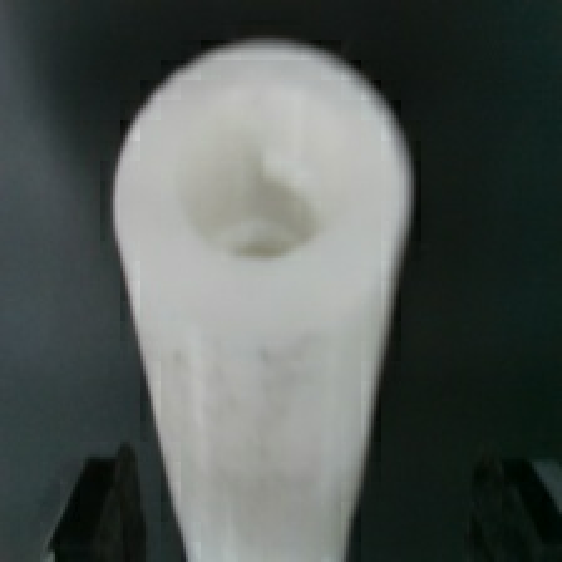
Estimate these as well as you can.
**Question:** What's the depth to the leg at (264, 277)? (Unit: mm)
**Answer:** 53 mm.

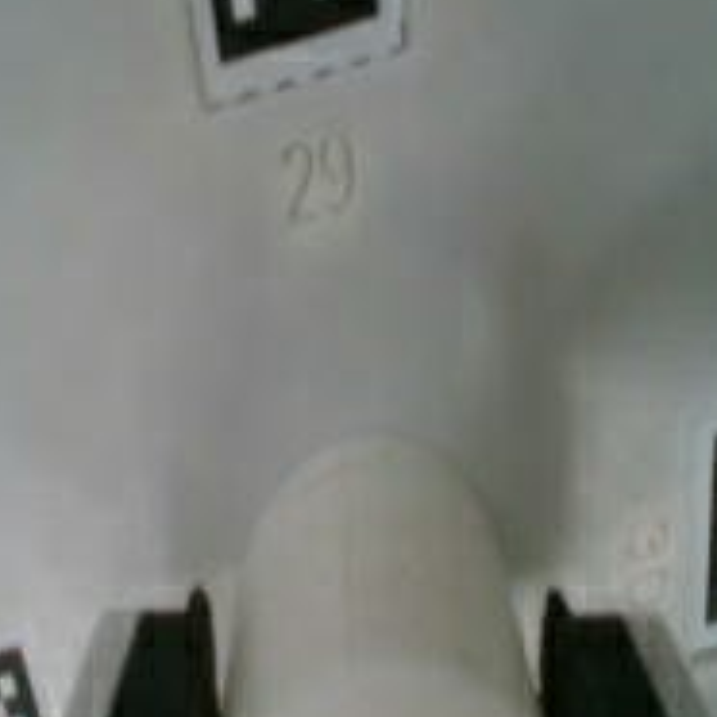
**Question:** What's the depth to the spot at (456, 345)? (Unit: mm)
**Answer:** 87 mm.

